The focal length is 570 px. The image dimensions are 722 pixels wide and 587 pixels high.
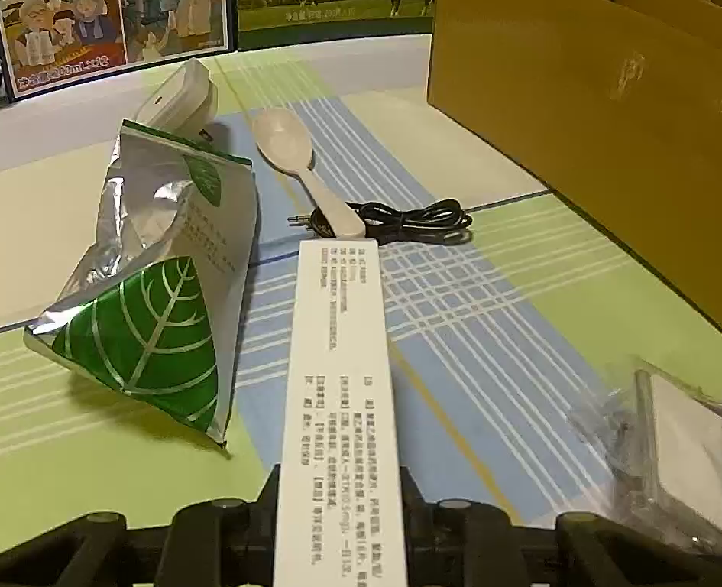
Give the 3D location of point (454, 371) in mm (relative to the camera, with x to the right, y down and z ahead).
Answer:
(39, 32, 234)

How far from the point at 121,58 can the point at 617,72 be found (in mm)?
424

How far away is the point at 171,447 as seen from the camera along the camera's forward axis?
19.8 cm

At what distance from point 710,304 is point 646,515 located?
171 millimetres

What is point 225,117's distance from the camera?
40.3 centimetres

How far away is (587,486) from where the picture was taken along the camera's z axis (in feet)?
0.630

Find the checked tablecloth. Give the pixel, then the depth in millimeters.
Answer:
(502, 310), 265 millimeters

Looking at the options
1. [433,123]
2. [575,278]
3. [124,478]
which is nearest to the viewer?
[124,478]

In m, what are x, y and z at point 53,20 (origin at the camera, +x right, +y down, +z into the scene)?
(-0.269, -0.249, 0.412)

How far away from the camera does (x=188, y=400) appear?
0.639ft

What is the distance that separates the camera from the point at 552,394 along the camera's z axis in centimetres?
22.6

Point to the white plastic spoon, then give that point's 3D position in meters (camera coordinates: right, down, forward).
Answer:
[299, 169], at (-0.037, -0.076, 0.341)

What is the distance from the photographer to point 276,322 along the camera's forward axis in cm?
25.3

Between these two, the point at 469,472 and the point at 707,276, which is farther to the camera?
the point at 707,276

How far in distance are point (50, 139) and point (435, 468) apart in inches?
14.56

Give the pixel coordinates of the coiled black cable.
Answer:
(410,222)

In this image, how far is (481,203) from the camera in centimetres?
33.2

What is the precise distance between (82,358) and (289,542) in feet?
0.403

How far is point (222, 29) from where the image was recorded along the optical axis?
1.639 ft

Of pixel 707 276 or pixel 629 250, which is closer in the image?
pixel 707 276
